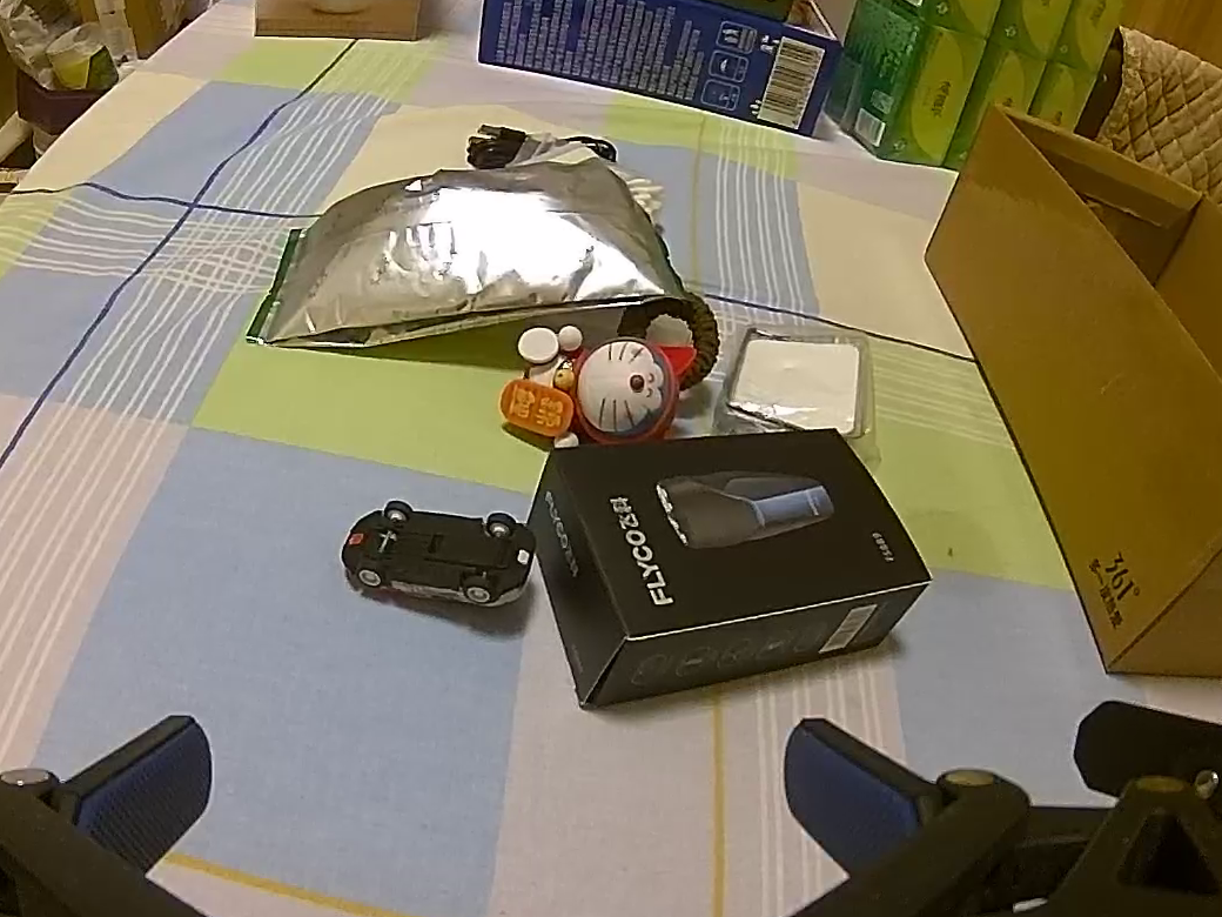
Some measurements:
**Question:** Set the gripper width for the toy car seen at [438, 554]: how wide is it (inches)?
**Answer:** Approx. 1.2 in

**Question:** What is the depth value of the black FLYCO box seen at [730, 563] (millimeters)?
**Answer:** Approx. 279 mm

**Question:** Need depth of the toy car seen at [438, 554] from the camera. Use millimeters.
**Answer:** Approx. 291 mm

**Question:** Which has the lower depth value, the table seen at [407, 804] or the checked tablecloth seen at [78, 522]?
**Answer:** The table

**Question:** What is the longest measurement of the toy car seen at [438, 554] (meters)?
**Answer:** Approx. 0.063 m

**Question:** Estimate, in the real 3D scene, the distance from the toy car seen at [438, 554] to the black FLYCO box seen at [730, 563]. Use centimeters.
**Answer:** Approx. 9.6 cm

